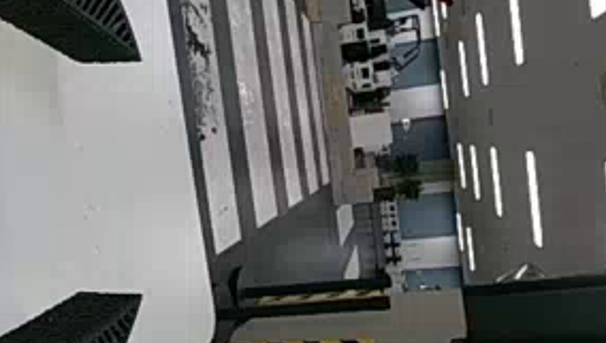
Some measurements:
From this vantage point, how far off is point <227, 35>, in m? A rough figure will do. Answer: 3.04 meters
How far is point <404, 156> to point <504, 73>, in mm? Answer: 6615 millimeters
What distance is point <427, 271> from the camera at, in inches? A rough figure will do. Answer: 523 inches
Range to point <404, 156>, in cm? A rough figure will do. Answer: 1338 centimeters
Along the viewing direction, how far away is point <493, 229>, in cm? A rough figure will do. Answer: 886 centimeters
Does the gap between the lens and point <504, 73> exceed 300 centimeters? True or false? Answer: true
